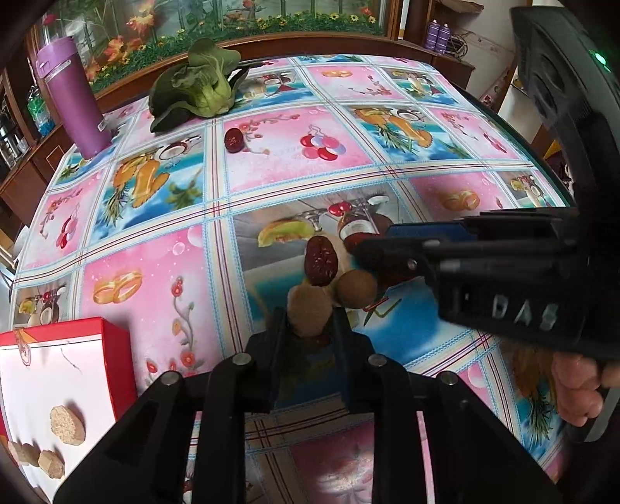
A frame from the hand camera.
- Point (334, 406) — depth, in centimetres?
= 10.4
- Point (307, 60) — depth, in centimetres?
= 32.5
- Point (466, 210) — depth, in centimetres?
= 17.1
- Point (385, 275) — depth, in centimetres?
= 14.0
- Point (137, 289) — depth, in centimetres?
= 13.2
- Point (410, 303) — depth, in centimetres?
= 13.2
